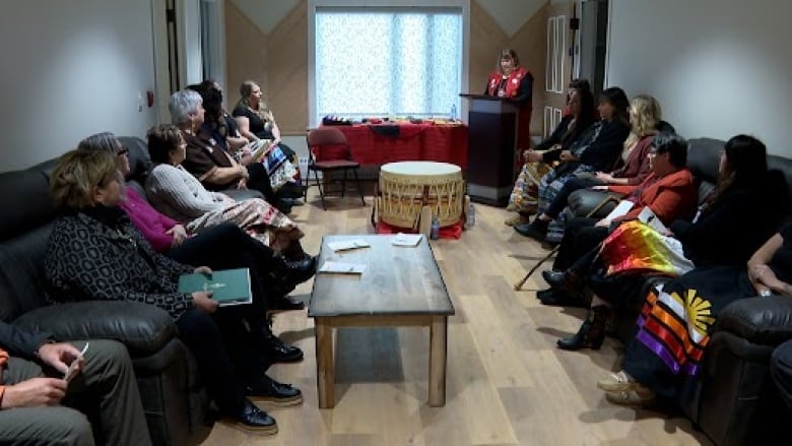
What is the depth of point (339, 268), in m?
3.49
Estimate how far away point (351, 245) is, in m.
3.92
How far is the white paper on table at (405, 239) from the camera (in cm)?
400.0
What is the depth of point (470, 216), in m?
6.33
